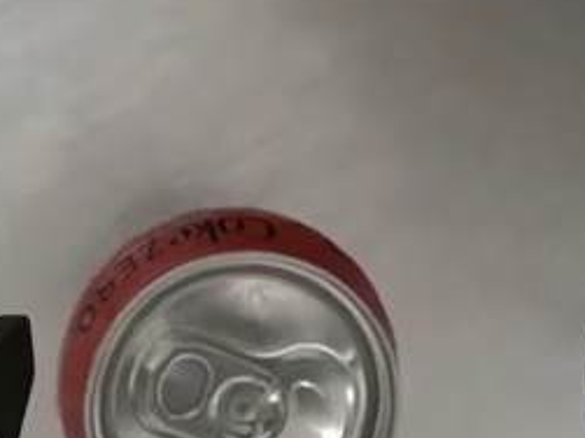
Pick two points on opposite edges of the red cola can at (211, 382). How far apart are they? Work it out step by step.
Physical span ≈ 5.9 cm
Opposite edges: (59, 382), (395, 382)
Span in pixels = 395 − 59 = 336 px
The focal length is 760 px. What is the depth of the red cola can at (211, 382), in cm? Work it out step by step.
Distance from the camera = focal length × physical span / span in pixels = 760 × 5.9 / 336 = 13.3 cm
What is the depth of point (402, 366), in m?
0.261
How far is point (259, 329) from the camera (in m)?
0.128
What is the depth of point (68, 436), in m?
0.135
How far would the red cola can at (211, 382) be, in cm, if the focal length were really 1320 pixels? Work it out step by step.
Distance from the camera = focal length × physical span / span in pixels = 1320 × 5.9 / 336 = 23.2 cm
